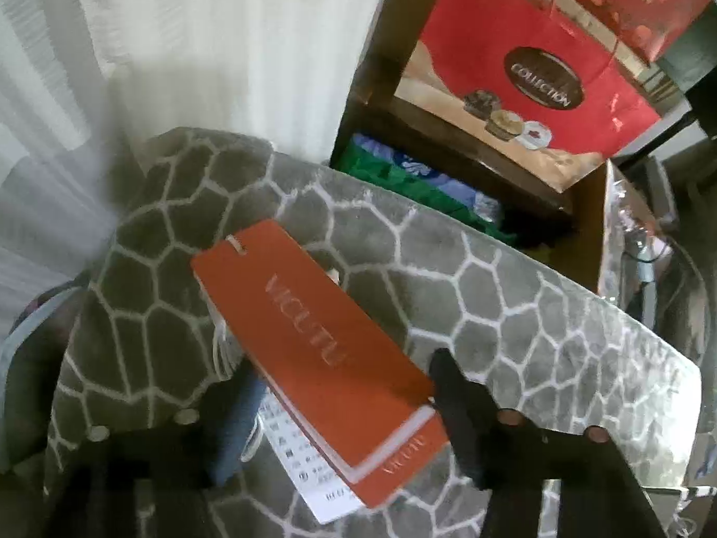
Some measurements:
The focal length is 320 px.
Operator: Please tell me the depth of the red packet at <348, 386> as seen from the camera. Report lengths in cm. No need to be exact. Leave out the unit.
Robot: 10
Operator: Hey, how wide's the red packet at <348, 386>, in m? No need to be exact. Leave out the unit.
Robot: 0.04
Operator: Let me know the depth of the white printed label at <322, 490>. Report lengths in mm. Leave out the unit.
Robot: 115
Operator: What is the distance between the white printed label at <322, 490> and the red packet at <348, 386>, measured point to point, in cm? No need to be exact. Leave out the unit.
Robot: 6
